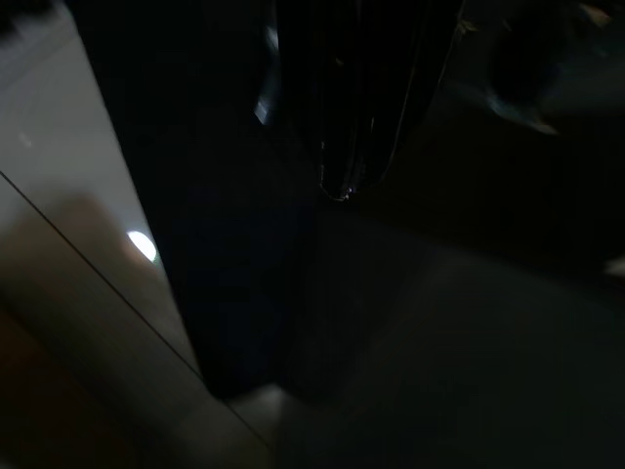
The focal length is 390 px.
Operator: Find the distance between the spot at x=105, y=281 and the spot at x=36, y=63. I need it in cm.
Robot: 32.2 centimetres
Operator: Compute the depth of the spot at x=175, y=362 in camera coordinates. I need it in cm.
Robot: 69.3 centimetres
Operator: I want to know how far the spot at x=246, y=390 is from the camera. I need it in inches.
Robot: 29.8 inches
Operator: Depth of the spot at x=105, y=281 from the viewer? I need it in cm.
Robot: 60.3 centimetres
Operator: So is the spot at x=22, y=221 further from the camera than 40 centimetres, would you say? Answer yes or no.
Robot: yes
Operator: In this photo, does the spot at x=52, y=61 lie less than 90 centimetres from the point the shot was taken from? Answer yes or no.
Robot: yes
